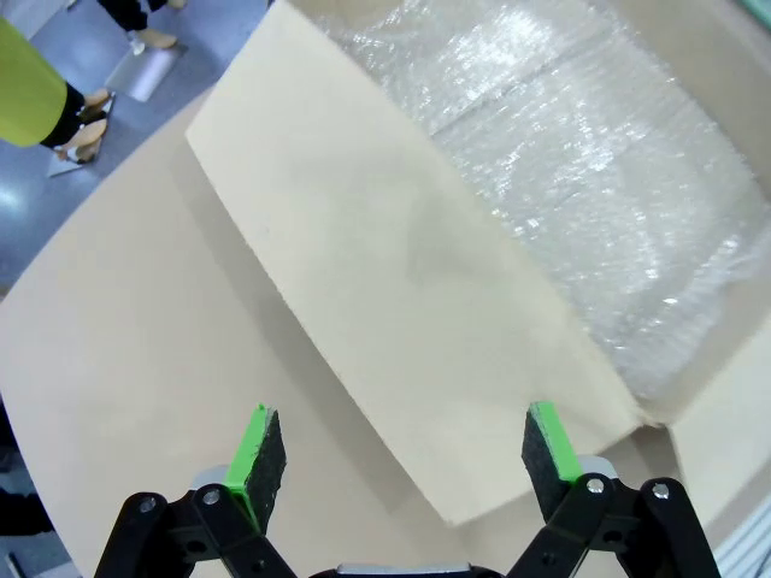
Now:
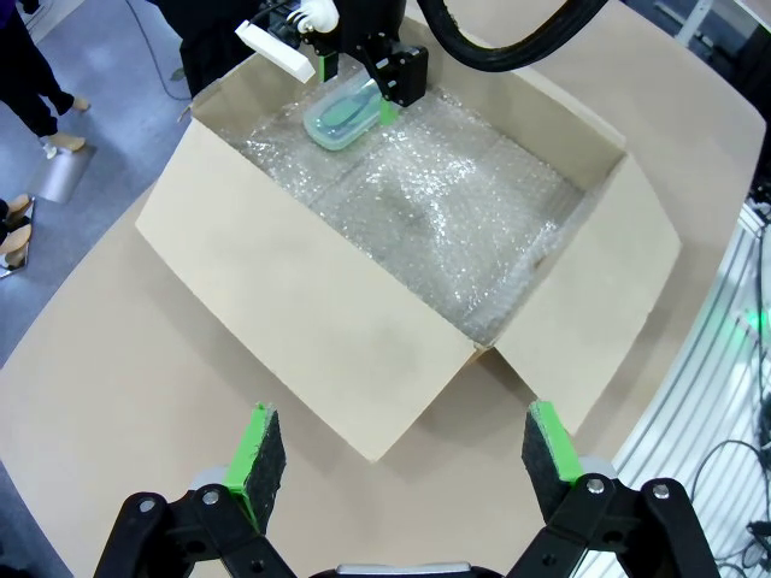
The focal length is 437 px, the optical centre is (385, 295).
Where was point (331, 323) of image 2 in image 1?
[442, 332]
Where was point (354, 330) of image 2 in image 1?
[476, 352]
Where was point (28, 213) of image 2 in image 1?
[106, 108]
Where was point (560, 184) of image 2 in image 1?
[751, 185]
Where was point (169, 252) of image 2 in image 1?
[218, 174]
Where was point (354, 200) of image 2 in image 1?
[493, 143]
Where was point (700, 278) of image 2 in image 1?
out of view
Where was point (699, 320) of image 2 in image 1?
out of view
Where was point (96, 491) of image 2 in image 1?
[94, 458]
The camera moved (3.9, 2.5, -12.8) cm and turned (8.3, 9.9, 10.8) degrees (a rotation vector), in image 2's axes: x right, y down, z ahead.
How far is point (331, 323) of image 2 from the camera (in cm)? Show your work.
In image 1: (442, 332)
Lens distortion: small
Corrected for the turn = (442, 332) rotated by (-8.3, -9.9, -10.8) degrees = (379, 392)
Shift in y = 392 - 323 = 69 px
Pixels from centre = 392 - 295 = 97 px
Depth = (focal length * move down - pixels from centre * move ahead) / shift = (437 * 2.5 - 97 * (-12.8)) / 69 = (1092.5 - (-1241.6)) / 69 = 2334.1 / 69 = 33.8 cm
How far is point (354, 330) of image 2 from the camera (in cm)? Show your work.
In image 1: (476, 352)
Lens distortion: small
Corrected for the turn = (476, 352) rotated by (-8.3, -9.9, -10.8) degrees = (416, 404)
Shift in y = 404 - 330 = 74 px
Pixels from centre = 404 - 295 = 109 px
Depth = (focal length * move down - pixels from centre * move ahead) / shift = (437 * 2.5 - 109 * (-12.8)) / 74 = (1092.5 - (-1395.2)) / 74 = 2487.7 / 74 = 33.6 cm
